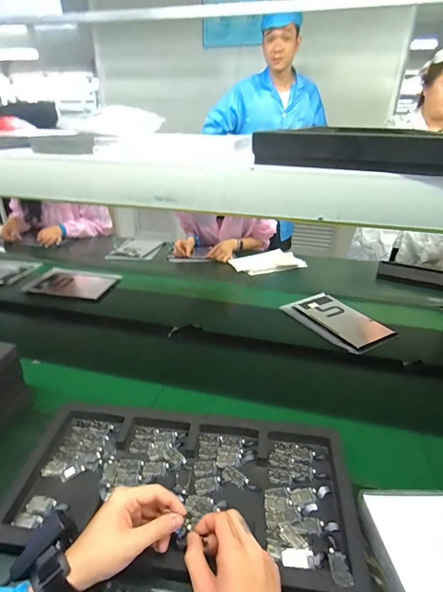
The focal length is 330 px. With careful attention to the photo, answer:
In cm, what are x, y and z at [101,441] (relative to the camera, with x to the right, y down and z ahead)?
(-20.4, 24.5, 56.2)

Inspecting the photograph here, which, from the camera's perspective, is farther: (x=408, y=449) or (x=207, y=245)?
(x=207, y=245)

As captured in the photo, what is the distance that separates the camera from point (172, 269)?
1.305 m

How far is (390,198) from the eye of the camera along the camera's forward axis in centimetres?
32.1

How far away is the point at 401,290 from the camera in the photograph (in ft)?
3.690

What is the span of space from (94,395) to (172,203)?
0.481m

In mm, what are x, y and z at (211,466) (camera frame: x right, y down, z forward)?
(-16, 269, 526)

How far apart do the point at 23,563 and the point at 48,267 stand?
1.035 m

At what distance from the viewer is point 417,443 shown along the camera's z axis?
582mm

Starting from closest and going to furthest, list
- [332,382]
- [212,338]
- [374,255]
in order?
1. [332,382]
2. [212,338]
3. [374,255]

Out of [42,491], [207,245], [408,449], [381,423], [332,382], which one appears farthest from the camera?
[207,245]

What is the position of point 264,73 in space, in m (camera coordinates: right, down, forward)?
(0.209, -1.086, 1.627)

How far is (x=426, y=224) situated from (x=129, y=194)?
32.1 cm

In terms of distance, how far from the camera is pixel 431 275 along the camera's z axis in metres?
1.174

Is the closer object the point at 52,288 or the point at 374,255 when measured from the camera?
the point at 52,288

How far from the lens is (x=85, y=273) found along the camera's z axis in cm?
119.1

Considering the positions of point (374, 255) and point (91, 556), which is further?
point (374, 255)

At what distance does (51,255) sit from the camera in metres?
1.459

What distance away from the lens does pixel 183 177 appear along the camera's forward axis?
0.365 m

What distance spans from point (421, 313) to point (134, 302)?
872mm

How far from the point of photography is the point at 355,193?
0.326m

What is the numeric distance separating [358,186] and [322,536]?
0.440 meters

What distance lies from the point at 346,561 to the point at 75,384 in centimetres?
57.0
